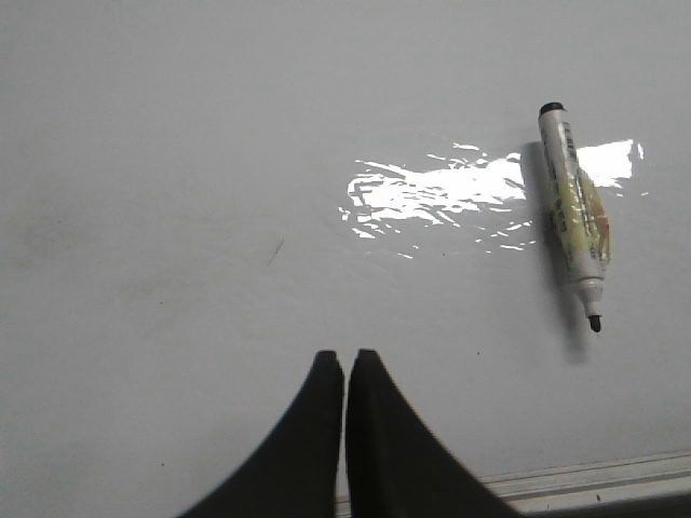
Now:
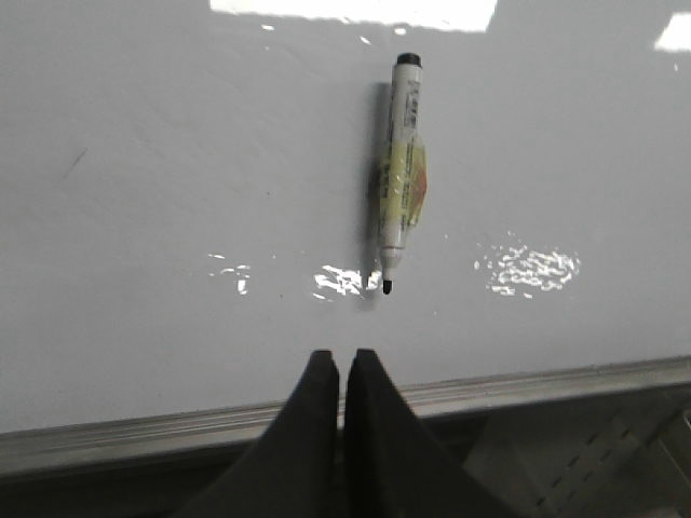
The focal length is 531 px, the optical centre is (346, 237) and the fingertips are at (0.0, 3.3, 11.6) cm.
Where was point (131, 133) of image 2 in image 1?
[317, 221]
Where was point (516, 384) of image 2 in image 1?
out of view
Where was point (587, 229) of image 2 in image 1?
out of view
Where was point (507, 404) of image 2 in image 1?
out of view
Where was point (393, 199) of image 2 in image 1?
[574, 229]
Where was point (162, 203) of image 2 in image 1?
[349, 276]
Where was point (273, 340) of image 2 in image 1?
[479, 401]
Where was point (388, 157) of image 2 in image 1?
[557, 194]
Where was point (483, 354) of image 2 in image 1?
out of view
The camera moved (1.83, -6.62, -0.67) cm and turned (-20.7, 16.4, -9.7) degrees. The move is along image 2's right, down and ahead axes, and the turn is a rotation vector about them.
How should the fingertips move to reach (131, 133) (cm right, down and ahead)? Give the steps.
In image 1: (317, 221)
Lens distortion: small
Corrected for the turn = (317, 221) rotated by (20.7, -16.4, 9.7) degrees = (169, -10)
Disparity in y = -10 - 133 = -143 px
Pixels from centre = -10 - 237 = -247 px
Depth = (focal length × move down - pixels from centre × move ahead) / disparity = (531 × (-6.62) - (-247) × (-0.67)) / (-143) = (-3515.22 - 165.49) / (-143) = -3680.71 / (-143) = 25.7 cm
Right of the camera = (x - centre x) × depth / focal length = (131 - 346) × 25.7 / 531 = -10.4 cm
Down from the camera = (y - centre y) × depth / focal length = (133 - 237) × 25.7 / 531 = -5.0 cm
Offset = (right, down, depth) - fingertips = (-10.4, -5.0, 25.7) - (0.0, 3.3, 11.6) = (-10.4, -8.3, 14.1) cm
Between the fingers? no
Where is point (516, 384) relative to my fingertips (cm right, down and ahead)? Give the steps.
In image 1: out of view, so can't triangulate
Depth ≈ 30.0 cm
Right of the camera = (x - centre x) × depth / focal length = (516 - 346) × 30.0 / 531 = 9.6 cm
Down from the camera = (y - centre y) × depth / focal length = (384 - 237) × 30.0 / 531 = 8.3 cm
Offset = (right, down, depth) - fingertips = (9.6, 8.3, 30.0) - (0.0, 3.3, 11.6) = (9.6, 5.0, 18.4) cm
Between the fingers? no
